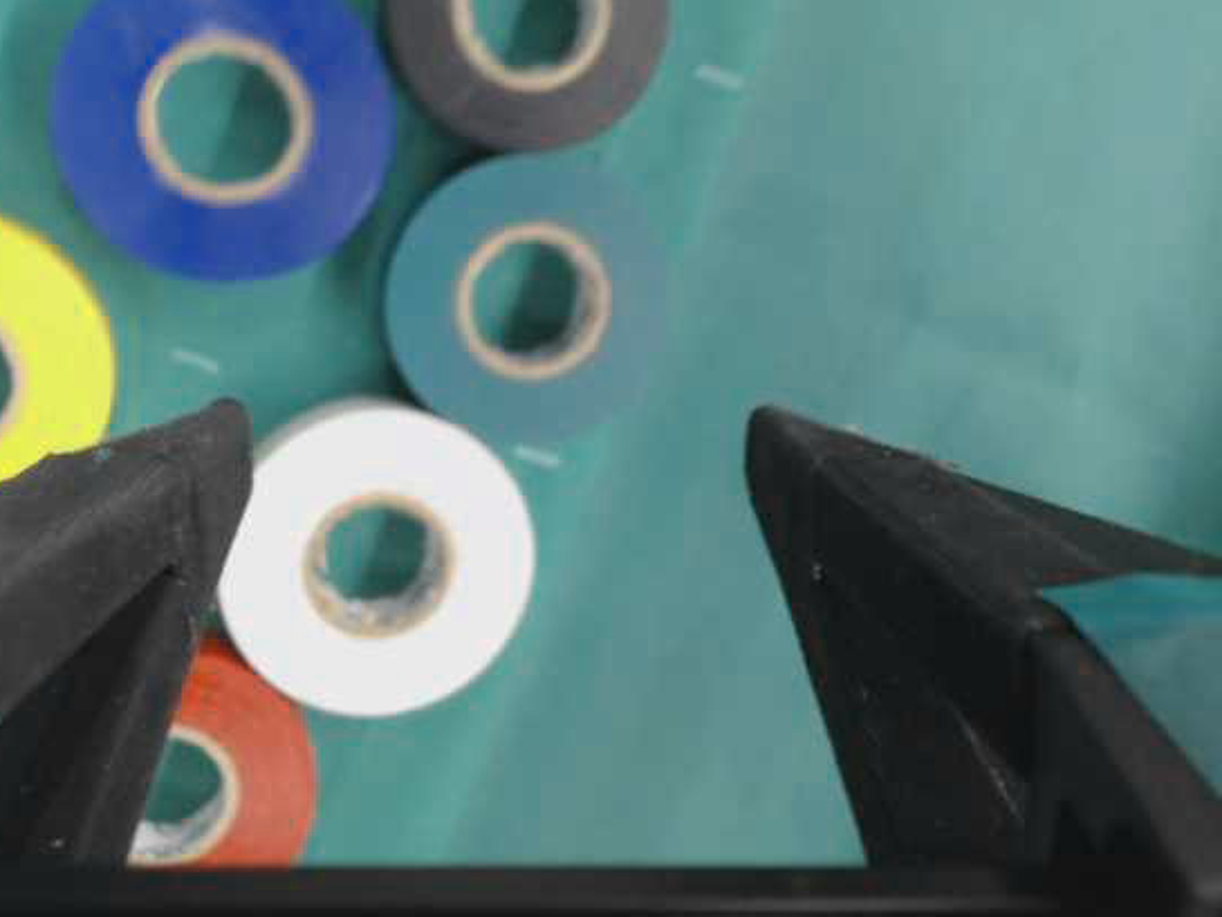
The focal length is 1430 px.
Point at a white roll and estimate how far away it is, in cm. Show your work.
Position in the image: (380, 554)
Edges: (338, 711), (427, 415)
Size in the image = √((427 - 338)² + (711 - 415)²) = 309 px
Real size ≈ 7.8 cm
Distance = focal length × real size / size in the image = 1430 × 7.8 / 309 = 36.1 cm
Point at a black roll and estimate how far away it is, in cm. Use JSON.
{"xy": [525, 3], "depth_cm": 35.5}
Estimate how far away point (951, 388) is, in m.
0.410
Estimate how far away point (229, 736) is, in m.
0.351
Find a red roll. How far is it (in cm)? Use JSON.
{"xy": [214, 767], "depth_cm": 37.1}
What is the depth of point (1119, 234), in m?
0.413
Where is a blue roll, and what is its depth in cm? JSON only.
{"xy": [218, 110], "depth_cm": 34.4}
